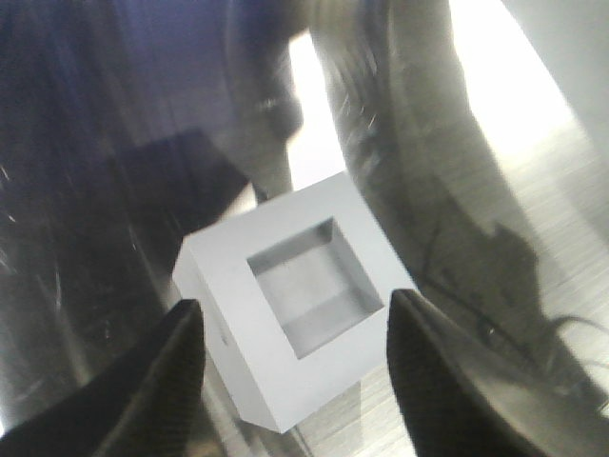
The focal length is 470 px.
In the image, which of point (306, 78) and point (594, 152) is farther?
point (594, 152)

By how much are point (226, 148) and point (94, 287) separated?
120mm

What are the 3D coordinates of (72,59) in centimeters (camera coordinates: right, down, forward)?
(-14.5, -9.8, 31.1)

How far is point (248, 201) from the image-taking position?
30.8 centimetres

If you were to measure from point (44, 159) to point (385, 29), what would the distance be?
29.0cm

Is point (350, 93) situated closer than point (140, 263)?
No

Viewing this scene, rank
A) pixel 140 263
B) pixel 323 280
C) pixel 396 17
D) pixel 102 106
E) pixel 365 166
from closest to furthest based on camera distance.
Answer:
pixel 323 280 → pixel 140 263 → pixel 102 106 → pixel 365 166 → pixel 396 17

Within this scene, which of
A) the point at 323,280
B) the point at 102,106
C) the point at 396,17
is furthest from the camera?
the point at 396,17

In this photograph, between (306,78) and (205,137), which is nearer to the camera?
(205,137)

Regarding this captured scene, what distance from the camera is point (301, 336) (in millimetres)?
215

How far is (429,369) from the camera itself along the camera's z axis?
9.1 centimetres

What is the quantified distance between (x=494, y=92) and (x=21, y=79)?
1.211 ft

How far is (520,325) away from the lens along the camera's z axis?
0.336 meters

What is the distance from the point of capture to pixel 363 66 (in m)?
0.384

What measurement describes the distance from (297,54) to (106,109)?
149mm

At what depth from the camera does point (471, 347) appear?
0.293ft

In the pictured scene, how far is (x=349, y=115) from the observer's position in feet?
1.181

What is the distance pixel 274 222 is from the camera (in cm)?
22.6

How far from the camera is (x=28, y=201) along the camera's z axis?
268 mm

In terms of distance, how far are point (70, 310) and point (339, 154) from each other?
200mm

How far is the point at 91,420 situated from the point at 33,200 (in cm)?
23.3

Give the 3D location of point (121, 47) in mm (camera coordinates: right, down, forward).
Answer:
(-119, -111, 326)

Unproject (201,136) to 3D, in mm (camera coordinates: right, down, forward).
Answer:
(-62, -48, 316)
